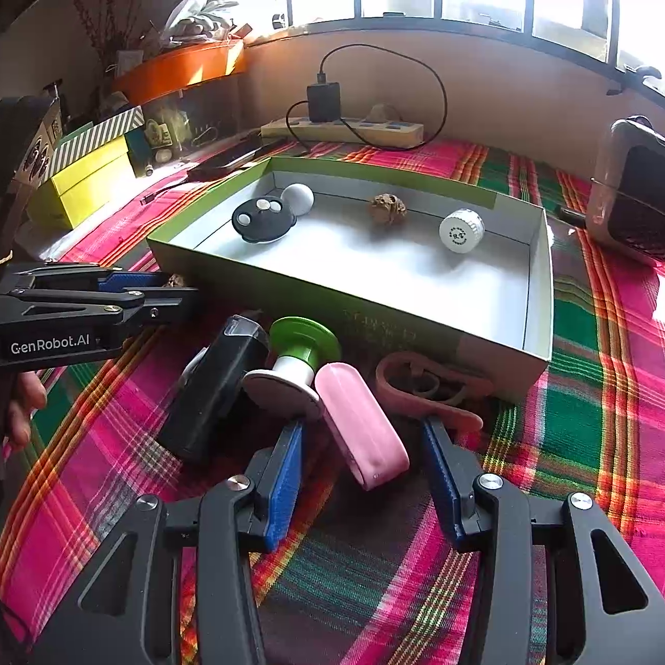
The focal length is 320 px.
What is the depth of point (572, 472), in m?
0.109
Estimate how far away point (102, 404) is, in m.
0.132
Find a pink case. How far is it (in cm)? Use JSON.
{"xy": [369, 442], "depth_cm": 10.1}
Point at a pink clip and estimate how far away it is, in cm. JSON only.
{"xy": [400, 402], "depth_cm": 12.0}
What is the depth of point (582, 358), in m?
0.146
